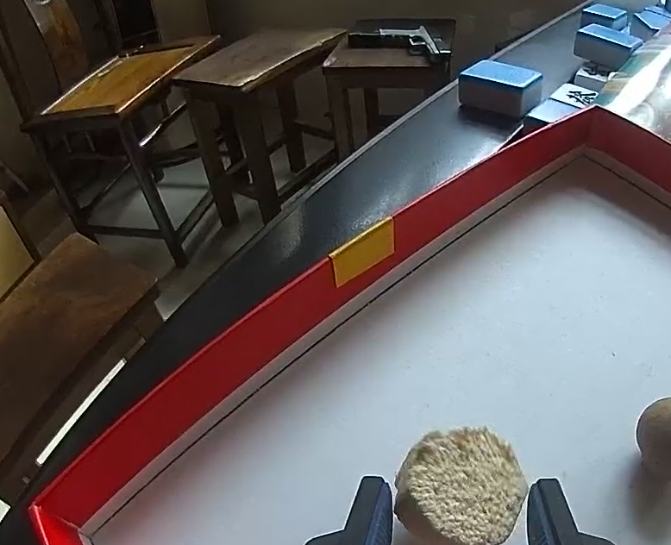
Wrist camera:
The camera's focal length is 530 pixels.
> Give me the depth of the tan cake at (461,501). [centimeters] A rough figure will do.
10cm.
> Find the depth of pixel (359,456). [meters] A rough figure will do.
0.14m.
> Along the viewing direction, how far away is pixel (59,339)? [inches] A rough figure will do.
25in.
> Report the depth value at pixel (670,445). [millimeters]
110mm.
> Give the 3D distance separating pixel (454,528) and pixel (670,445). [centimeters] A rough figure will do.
6cm.
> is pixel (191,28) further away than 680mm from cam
Yes.
